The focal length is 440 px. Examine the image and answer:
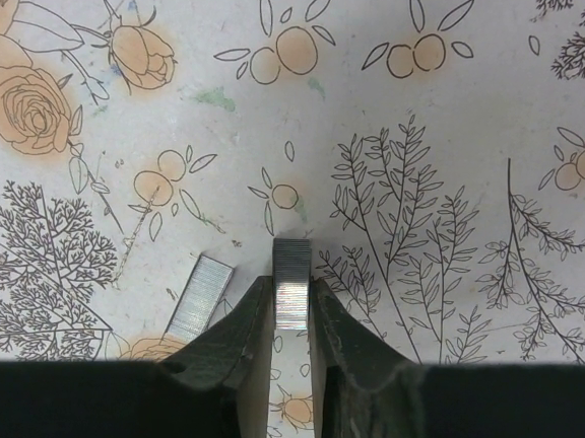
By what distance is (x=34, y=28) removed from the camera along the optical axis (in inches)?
4.90

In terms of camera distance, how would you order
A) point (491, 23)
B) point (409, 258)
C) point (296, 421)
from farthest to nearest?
1. point (296, 421)
2. point (409, 258)
3. point (491, 23)

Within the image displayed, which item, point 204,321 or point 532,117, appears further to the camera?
point 204,321

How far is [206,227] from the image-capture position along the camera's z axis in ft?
0.475

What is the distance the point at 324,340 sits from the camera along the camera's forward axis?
0.092m

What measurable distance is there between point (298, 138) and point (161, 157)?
4.3 cm

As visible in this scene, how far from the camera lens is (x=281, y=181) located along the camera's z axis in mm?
138

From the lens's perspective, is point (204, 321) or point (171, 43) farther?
point (204, 321)

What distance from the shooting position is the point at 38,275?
0.505 ft

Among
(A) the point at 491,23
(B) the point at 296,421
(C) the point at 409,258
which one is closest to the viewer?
(A) the point at 491,23

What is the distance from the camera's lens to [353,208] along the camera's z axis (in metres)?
0.140

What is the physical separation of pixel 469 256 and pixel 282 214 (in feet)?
0.208

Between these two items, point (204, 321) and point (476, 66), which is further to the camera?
point (204, 321)

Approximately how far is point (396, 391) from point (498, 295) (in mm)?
130

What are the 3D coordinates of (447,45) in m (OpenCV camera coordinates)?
(0.043, -0.048, 0.122)

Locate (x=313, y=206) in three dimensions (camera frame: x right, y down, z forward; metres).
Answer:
(0.007, -0.004, 0.141)

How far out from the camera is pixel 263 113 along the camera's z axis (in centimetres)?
13.1

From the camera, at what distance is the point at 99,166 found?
13.8 centimetres

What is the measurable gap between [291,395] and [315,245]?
0.215ft

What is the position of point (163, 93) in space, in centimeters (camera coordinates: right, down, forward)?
(-3.8, -3.7, 13.0)

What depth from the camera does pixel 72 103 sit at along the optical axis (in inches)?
5.18

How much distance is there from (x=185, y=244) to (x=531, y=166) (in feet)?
0.369
